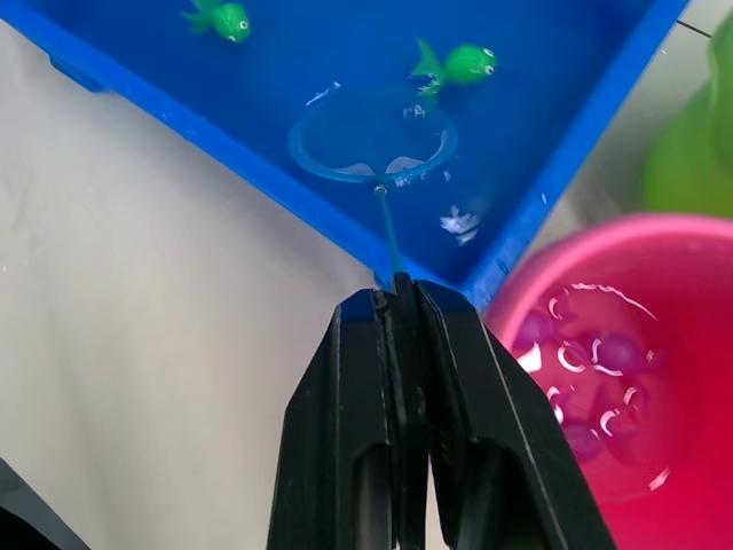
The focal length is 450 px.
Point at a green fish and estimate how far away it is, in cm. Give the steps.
Pixel: (470, 63)
Edges: (415, 67), (491, 75)
Apparent size = √((491 − 415)² + (75 − 67)²) = 76 px
Physical size ≈ 3.6 cm
Distance from the camera = focal length × physical size ÷ apparent size = 450 × 3.6 ÷ 76 = 21.3 cm
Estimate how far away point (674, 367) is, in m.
0.187
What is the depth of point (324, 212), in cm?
16.3
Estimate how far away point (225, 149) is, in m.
0.174
